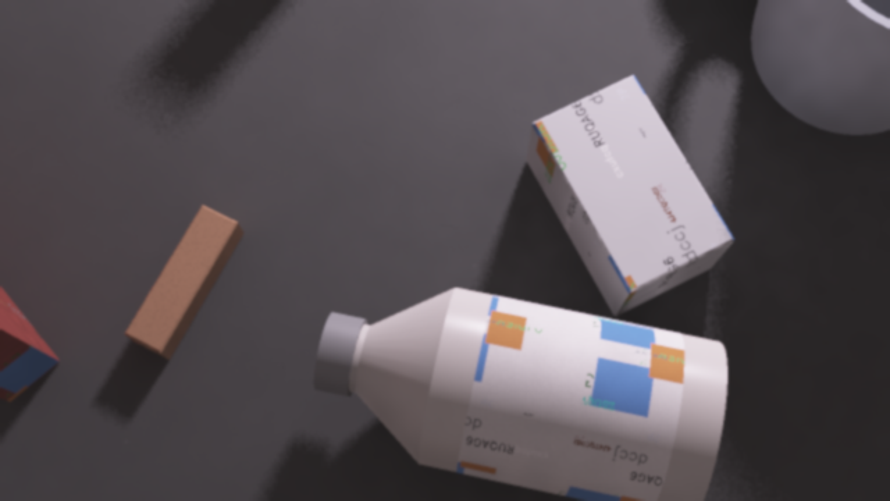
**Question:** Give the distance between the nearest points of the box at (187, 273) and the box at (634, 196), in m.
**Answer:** 0.125 m

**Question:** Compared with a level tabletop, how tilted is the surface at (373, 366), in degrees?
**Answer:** 39°

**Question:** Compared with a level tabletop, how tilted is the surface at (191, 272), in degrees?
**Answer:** 0°

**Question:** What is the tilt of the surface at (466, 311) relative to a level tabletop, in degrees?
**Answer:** 37°

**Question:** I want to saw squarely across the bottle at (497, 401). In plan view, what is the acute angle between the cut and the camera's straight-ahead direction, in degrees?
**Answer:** 12°

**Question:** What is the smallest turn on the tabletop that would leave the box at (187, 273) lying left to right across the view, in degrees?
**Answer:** 63°

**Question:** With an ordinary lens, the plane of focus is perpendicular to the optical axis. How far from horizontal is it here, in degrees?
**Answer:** 17°

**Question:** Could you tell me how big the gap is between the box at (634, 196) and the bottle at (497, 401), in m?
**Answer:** 0.011 m

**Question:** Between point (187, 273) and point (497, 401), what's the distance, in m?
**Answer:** 0.146 m

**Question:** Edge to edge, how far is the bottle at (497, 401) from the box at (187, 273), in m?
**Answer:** 0.059 m

